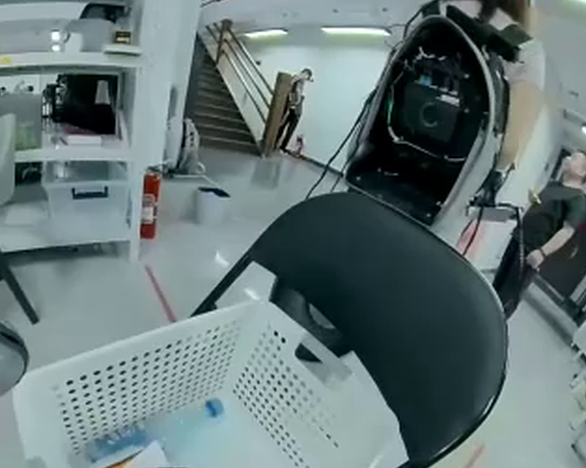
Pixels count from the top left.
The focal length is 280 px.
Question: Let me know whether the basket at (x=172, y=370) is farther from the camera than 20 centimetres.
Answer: yes

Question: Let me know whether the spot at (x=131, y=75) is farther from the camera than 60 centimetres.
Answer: yes

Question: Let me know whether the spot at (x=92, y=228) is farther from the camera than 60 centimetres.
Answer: yes

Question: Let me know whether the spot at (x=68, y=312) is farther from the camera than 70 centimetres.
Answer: yes

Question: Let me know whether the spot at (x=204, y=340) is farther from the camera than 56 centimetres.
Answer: no

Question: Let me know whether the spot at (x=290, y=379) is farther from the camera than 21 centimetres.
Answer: yes

